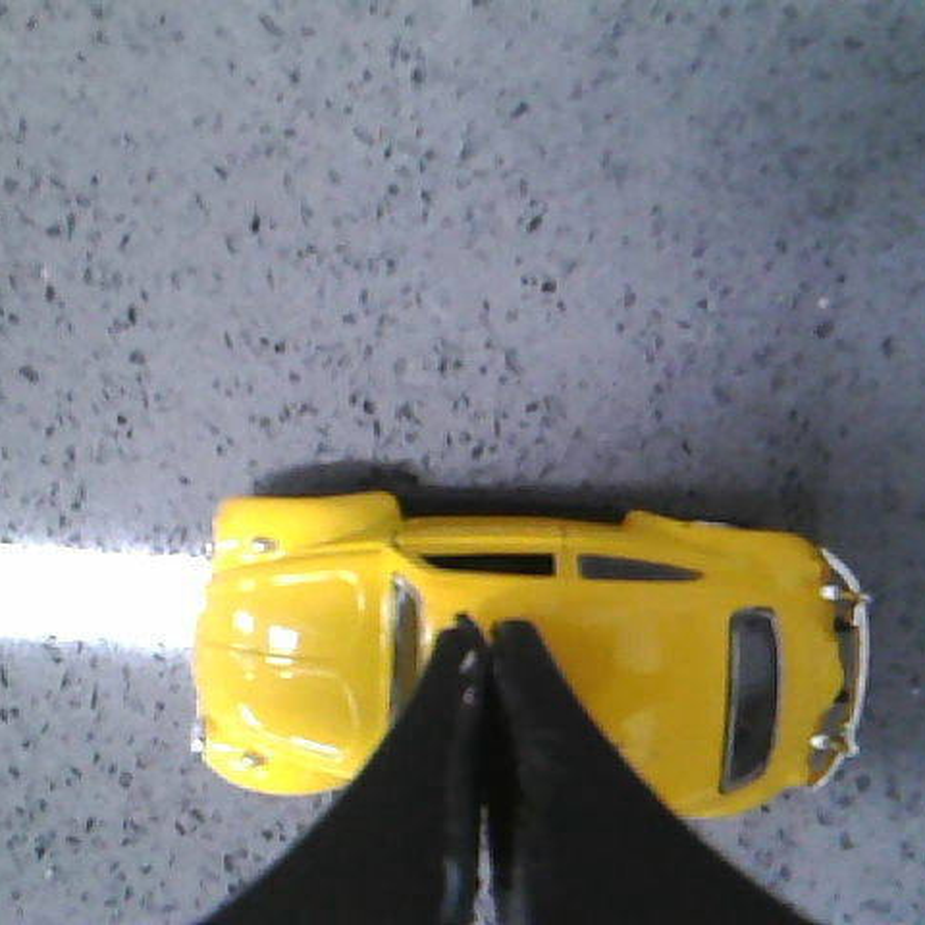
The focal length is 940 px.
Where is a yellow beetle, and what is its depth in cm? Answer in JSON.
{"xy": [710, 640], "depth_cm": 13.6}
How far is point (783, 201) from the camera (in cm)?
16.4
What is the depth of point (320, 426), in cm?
16.7
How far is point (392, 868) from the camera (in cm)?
6.8
